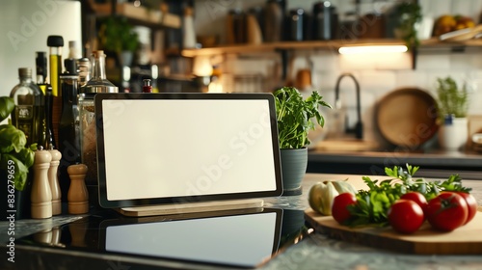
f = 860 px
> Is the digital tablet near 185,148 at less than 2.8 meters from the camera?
Yes.
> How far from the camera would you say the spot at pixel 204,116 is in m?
1.39 meters.
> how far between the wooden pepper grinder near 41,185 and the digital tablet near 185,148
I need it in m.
0.23 meters.
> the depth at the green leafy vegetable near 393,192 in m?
1.22 meters.
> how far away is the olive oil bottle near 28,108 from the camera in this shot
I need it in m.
1.44 meters.
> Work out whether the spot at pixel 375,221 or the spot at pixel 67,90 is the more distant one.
The spot at pixel 67,90.
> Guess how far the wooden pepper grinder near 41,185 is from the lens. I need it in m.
1.31 meters.
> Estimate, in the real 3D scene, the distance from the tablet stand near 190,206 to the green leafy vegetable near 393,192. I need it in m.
0.32 meters.
